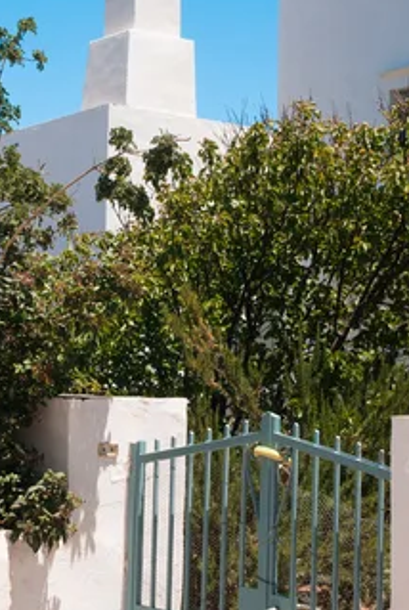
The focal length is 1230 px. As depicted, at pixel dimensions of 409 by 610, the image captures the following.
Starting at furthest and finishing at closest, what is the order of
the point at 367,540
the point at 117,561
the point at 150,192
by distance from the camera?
the point at 150,192, the point at 367,540, the point at 117,561

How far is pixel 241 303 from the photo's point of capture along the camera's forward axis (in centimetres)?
1083

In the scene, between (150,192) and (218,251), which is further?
(150,192)

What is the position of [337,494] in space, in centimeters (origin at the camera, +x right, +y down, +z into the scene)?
(58, 83, 549)

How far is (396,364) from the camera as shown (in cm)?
1075

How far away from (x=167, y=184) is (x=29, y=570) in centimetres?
538

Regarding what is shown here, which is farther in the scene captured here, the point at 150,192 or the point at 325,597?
the point at 150,192

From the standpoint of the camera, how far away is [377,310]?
11.3 meters

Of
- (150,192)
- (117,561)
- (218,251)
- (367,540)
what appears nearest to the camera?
(117,561)

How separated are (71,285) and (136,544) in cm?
153

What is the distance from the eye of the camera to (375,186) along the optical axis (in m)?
10.8

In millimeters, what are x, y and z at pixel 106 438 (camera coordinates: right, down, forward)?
(-560, 760, 7030)

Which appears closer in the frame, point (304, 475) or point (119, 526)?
point (119, 526)

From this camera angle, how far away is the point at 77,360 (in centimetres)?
849

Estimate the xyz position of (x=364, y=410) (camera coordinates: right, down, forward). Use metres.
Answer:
(1.24, 0.82, 9.72)

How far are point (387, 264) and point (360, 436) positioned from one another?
7.47ft

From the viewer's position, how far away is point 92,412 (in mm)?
6994

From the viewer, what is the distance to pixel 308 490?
8.83m

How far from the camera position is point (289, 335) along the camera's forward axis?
10884 mm

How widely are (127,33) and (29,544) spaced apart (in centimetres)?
1048

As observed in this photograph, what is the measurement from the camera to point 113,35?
16.3 metres

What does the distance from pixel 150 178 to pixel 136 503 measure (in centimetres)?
520

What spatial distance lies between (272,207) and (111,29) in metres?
6.84
